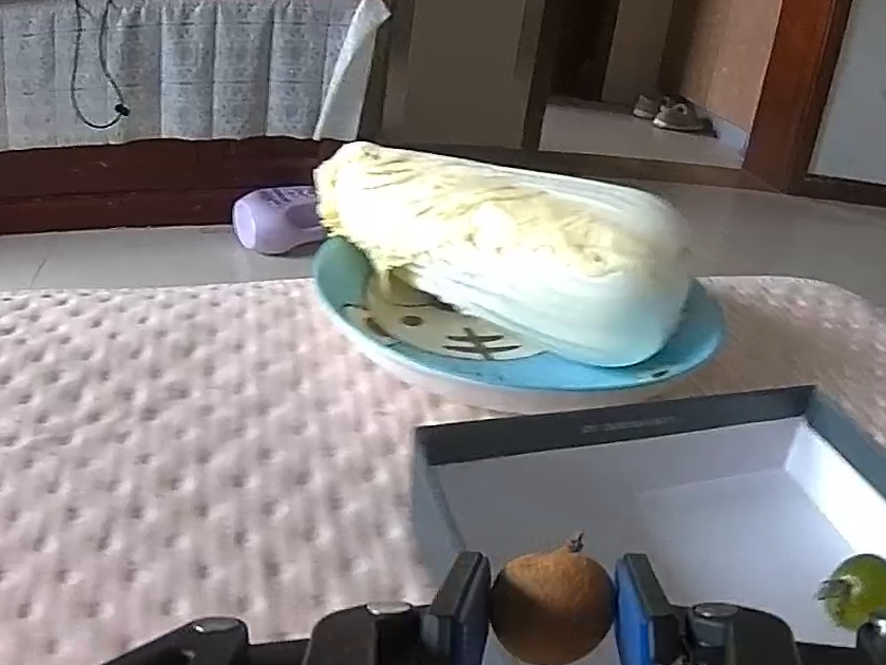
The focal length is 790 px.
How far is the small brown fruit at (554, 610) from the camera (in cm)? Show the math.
Real size ≈ 2.1 cm
Edges: (534, 555), (573, 662)
Size in the image = sqrt((573 - 534)^2 + (662 - 555)^2) = 114 px
Distance = focal length * real size / size in the image = 790 * 2.1 / 114 = 14.6 cm
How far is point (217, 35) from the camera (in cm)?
133.0
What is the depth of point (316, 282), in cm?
34.6
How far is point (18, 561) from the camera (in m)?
0.219
